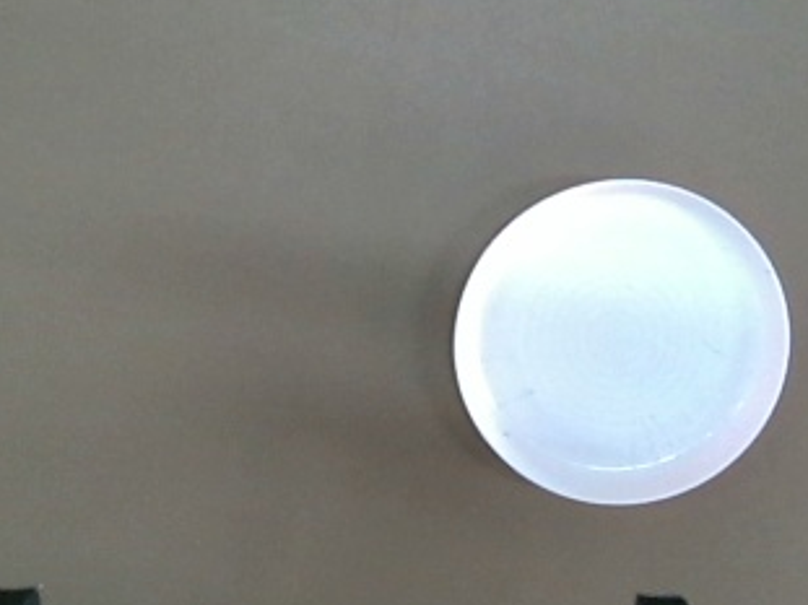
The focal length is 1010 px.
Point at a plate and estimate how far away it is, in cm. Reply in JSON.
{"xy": [624, 315], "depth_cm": 56.8}
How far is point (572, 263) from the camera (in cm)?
56.3
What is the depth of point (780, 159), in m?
0.555
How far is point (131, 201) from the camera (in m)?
0.571
